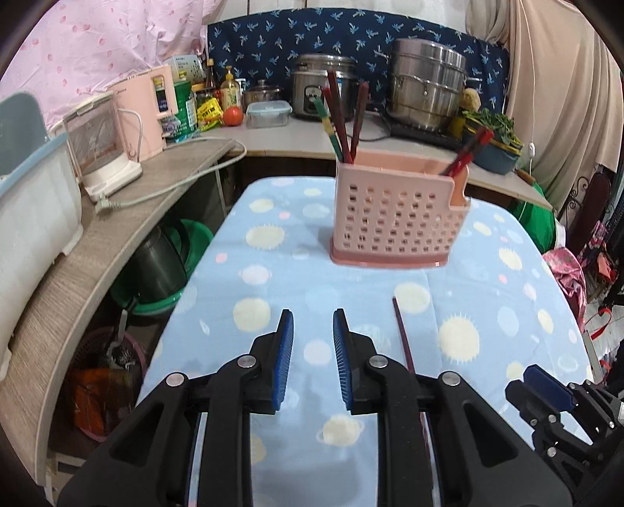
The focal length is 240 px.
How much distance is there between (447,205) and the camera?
256 millimetres

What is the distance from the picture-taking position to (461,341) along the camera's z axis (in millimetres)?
238

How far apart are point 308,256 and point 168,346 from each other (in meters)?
0.23

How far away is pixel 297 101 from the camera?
0.73 m

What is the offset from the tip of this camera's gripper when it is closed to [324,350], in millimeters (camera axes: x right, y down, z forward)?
(13, 69, 111)

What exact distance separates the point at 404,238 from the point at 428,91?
59.0 centimetres

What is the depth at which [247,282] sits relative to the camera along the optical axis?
306mm

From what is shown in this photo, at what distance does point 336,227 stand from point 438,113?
636 millimetres

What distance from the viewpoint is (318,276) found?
0.32 m

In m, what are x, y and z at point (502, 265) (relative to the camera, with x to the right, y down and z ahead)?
(0.340, 0.022, 0.330)

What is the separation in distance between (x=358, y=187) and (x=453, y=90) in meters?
0.66

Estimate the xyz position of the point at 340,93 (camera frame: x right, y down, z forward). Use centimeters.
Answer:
(9.6, -54.6, 68.9)

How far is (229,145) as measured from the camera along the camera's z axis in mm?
532

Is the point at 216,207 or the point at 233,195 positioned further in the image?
the point at 233,195

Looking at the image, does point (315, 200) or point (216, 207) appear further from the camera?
point (216, 207)

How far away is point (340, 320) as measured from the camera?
0.11 m

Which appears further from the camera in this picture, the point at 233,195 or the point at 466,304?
the point at 233,195

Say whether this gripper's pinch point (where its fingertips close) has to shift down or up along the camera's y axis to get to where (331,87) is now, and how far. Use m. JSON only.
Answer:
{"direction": "up", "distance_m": 0.183}

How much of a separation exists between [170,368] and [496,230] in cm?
61.9

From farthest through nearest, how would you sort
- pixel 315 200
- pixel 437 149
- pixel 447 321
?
pixel 437 149 → pixel 315 200 → pixel 447 321

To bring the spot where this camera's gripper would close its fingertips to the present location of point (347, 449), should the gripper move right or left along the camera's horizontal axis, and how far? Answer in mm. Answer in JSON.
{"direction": "right", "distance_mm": 32}

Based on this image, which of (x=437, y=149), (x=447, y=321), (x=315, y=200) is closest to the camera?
(x=447, y=321)

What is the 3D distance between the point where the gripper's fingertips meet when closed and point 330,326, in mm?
142

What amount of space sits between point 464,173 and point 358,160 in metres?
0.15

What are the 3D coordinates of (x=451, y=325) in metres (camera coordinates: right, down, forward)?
(0.174, 0.091, 0.256)

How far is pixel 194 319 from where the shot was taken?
10.22 inches

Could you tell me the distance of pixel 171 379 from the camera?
63mm
